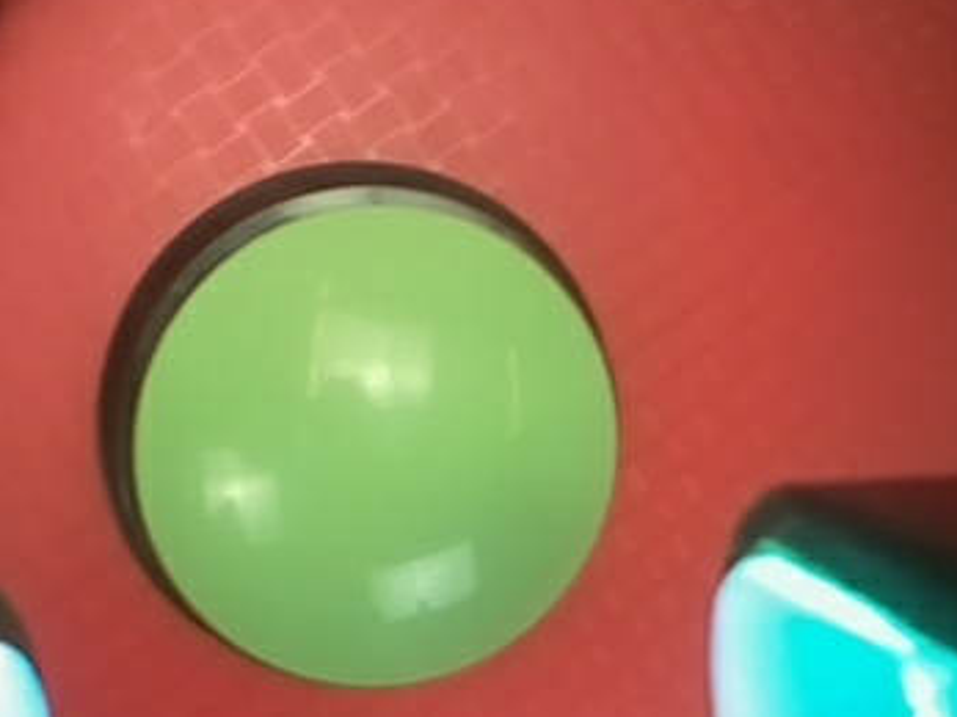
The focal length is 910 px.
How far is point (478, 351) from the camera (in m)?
0.13
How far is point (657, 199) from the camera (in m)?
0.17
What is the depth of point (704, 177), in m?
0.17
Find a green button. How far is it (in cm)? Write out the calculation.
Location: (373, 428)
Edges: (213, 629), (536, 260)
Apparent span = √((536 - 213)² + (629 - 260)²) = 490 px
True span ≈ 7.0 cm
Depth = focal length × true span / apparent span = 910 × 7.0 / 490 = 13.0 cm
